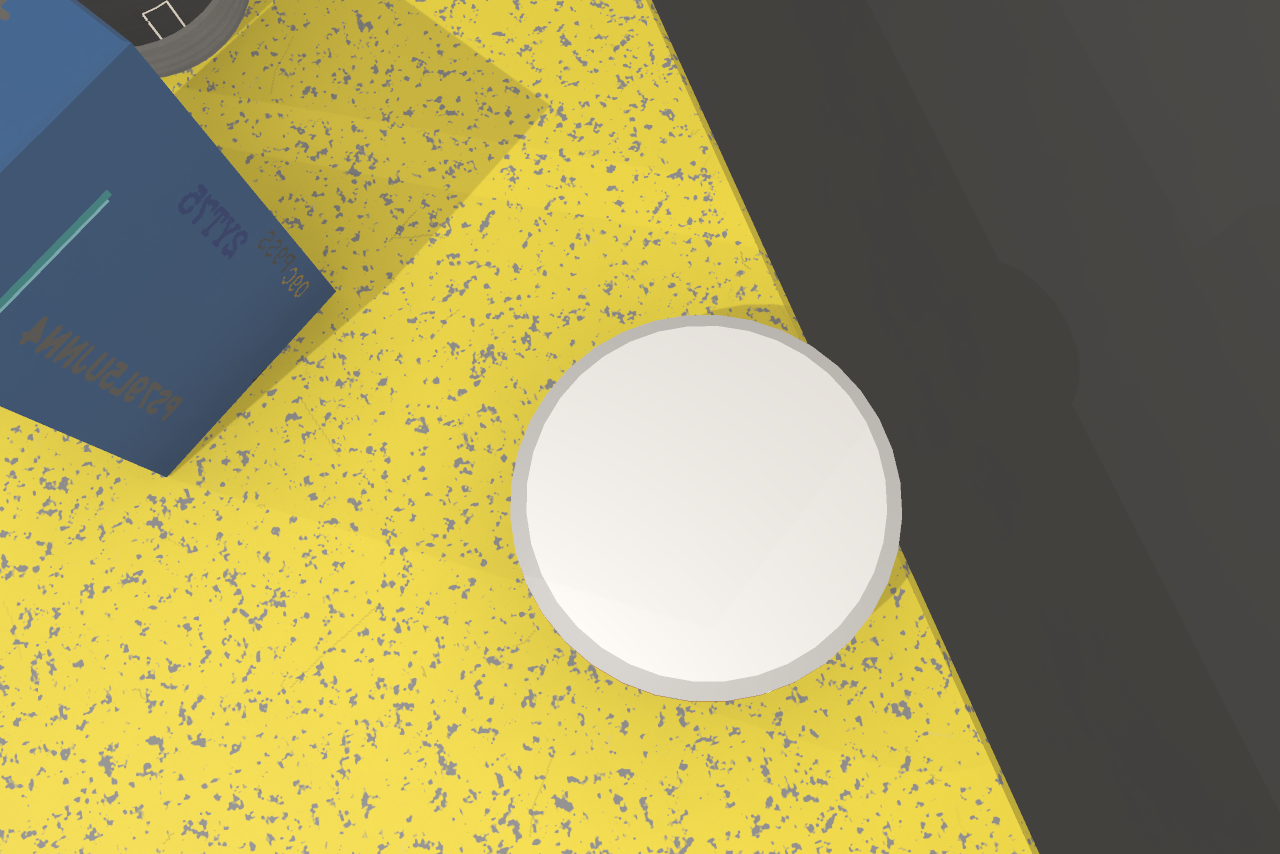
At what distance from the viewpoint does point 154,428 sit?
25.2cm

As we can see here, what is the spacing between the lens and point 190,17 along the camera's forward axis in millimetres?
284

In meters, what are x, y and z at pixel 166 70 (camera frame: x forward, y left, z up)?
(0.296, 0.129, 0.097)

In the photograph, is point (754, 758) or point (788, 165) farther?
point (788, 165)

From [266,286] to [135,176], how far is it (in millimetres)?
60

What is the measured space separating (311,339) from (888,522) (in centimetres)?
15.2

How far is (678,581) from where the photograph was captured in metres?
0.229

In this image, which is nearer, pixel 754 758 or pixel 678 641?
pixel 678 641

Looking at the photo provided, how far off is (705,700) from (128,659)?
14.1 centimetres

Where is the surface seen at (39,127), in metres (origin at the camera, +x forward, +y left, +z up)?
(0.170, 0.094, 0.047)

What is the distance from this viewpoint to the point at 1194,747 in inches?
22.97

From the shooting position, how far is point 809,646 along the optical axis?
225mm

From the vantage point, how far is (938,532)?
0.884m

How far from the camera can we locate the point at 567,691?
258 mm

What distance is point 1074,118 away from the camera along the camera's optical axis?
46.8cm

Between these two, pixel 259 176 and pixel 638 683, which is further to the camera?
pixel 259 176

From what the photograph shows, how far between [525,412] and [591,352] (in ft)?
0.122

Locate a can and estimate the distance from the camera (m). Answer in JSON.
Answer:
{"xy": [706, 508], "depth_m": 0.232}
